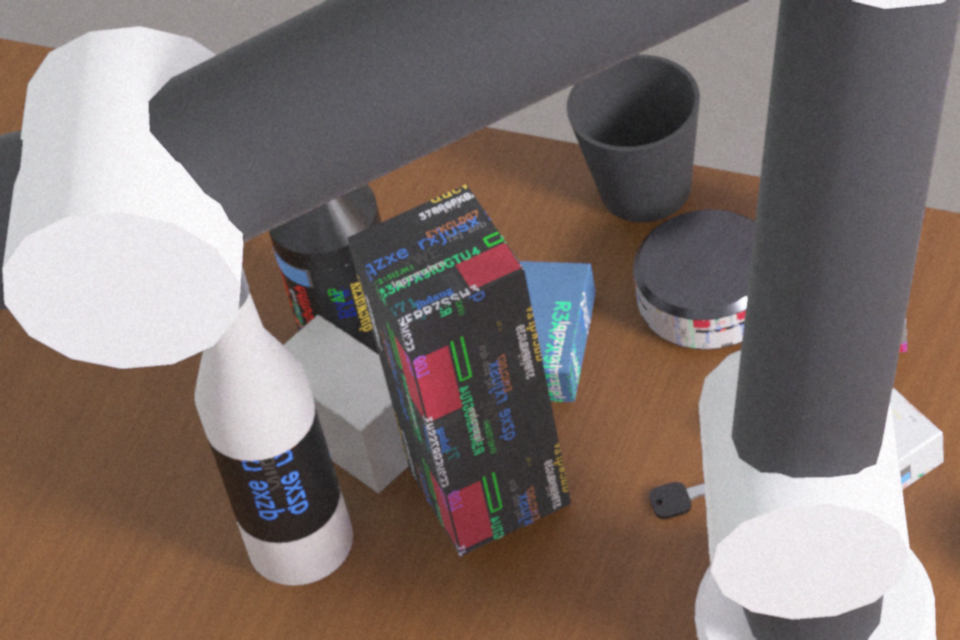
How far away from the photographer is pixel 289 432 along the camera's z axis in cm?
148.4

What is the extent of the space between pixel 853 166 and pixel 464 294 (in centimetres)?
30.6

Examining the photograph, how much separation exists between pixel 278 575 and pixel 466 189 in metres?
0.254

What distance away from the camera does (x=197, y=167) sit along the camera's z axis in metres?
1.116

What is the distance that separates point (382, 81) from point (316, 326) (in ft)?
1.752

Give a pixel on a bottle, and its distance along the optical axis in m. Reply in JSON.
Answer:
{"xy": [272, 452], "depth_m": 1.488}

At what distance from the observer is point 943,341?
1622mm

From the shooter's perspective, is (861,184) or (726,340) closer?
(861,184)

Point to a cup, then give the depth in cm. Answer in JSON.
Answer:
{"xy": [635, 118], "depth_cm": 172.7}

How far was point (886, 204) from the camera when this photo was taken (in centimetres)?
119.4

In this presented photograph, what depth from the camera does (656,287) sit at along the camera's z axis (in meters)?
1.633

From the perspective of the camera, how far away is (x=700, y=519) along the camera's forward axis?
5.139 feet

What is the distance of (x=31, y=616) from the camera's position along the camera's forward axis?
62.58 inches

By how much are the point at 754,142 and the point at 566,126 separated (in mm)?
185

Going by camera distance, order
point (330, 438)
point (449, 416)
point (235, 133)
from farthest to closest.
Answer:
point (330, 438) > point (449, 416) > point (235, 133)

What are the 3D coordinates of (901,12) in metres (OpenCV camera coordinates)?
(0.165, -0.120, 1.106)

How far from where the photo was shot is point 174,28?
291.1 centimetres

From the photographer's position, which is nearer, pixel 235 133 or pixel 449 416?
pixel 235 133

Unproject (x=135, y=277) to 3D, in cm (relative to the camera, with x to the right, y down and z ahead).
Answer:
(-13.6, -1.7, 112.0)
